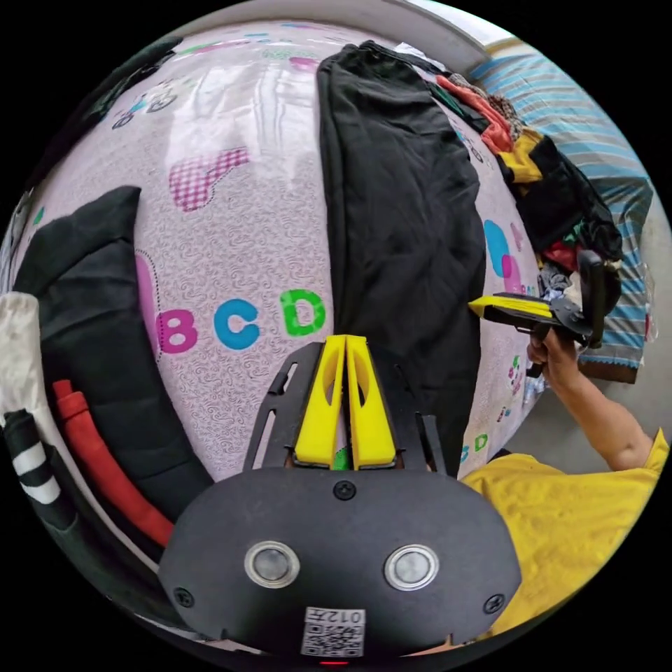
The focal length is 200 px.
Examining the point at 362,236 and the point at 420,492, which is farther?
the point at 362,236

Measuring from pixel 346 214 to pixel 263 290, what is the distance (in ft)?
0.428

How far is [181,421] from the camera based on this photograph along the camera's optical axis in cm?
16.7

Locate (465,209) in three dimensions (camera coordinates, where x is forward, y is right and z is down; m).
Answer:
(0.256, 0.224, -0.235)

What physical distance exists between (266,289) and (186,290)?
8.4cm

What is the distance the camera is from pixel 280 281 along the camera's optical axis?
0.615 feet

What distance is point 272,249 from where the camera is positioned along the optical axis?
0.180 meters

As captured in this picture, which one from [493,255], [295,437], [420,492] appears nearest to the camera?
[420,492]

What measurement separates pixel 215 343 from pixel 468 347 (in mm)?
354

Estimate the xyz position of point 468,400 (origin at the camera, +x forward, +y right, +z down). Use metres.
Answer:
(0.298, 0.232, 0.099)

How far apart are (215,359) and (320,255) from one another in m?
0.152

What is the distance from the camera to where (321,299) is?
0.204 meters

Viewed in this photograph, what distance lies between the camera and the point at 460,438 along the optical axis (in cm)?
30.3

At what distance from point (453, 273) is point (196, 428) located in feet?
1.314

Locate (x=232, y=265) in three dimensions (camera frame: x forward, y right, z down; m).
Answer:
(0.169, -0.103, -0.076)

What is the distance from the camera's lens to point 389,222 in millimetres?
224

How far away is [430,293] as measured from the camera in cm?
25.2

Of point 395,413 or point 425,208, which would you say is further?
point 425,208

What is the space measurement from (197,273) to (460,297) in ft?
1.153

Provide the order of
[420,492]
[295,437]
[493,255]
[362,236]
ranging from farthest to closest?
[493,255]
[362,236]
[295,437]
[420,492]

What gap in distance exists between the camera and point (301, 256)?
0.191 m

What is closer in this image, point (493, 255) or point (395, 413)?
point (395, 413)

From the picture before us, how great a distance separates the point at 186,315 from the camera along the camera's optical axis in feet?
0.531
